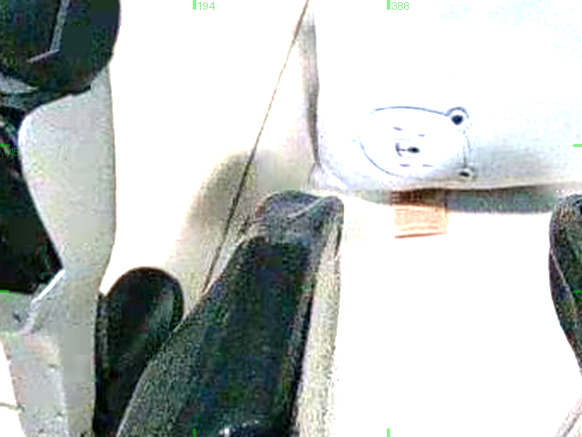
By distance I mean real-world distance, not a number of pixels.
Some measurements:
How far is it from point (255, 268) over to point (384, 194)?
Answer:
It comes to 48.7 centimeters.
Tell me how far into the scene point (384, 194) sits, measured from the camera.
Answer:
Roughly 55.5 centimeters from the viewpoint.
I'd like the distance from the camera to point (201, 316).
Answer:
Estimated at 7.2 centimeters.
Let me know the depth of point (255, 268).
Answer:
About 7.5 centimeters from the camera.
